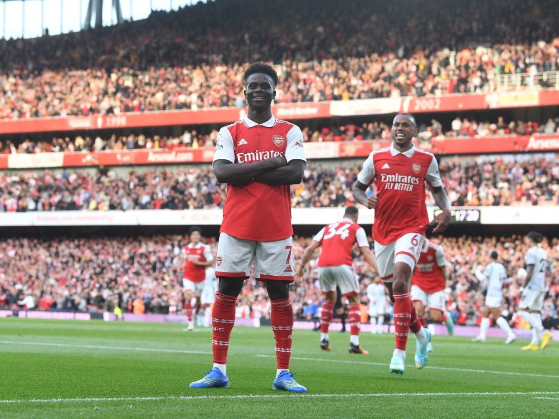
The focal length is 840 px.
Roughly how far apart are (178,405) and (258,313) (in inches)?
1196

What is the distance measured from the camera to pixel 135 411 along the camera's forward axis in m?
5.19

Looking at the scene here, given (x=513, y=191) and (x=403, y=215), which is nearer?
(x=403, y=215)

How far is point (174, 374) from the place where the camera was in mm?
8294

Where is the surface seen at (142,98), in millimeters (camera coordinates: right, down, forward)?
(-7924, -6420, 48727)

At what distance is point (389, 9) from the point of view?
1843 inches

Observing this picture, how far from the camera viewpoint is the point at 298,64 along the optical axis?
46.2 meters

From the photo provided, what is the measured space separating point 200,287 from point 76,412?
18009 mm

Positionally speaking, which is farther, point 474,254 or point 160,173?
point 160,173

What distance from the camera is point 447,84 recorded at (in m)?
40.8

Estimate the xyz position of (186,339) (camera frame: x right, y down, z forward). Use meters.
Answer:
(-1.95, 2.72, 17.60)

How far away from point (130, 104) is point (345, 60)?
12.9m

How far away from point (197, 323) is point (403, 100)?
17637 millimetres

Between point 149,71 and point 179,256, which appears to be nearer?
point 179,256

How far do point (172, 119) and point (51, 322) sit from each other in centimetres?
2089

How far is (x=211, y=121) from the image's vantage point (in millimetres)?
45802

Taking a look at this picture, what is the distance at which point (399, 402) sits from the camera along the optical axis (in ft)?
20.4

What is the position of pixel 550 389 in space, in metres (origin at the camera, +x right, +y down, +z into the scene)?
(2.59, 1.72, 8.03)

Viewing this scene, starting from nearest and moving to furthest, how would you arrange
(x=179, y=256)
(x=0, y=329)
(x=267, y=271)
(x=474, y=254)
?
(x=267, y=271)
(x=0, y=329)
(x=474, y=254)
(x=179, y=256)

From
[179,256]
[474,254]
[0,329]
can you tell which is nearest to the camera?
[0,329]

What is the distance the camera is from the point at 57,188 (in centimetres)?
4827

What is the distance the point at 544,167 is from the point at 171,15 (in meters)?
28.1

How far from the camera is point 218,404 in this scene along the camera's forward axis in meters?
5.64
